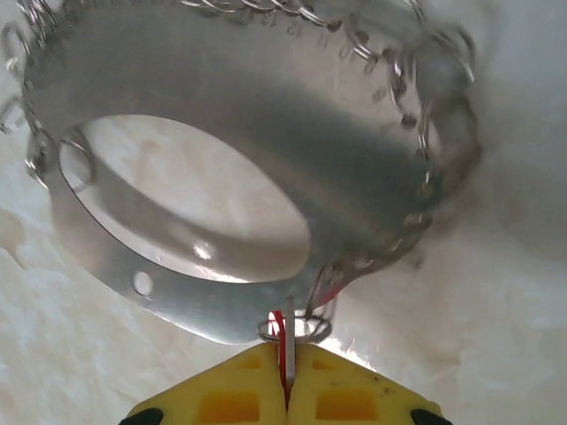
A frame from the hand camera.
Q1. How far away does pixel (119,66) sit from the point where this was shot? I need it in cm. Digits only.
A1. 15.4

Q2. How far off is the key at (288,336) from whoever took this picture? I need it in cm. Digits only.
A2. 8.5

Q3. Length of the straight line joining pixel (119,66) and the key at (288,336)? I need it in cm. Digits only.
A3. 12.7

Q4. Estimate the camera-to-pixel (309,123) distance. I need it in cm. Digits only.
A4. 13.0

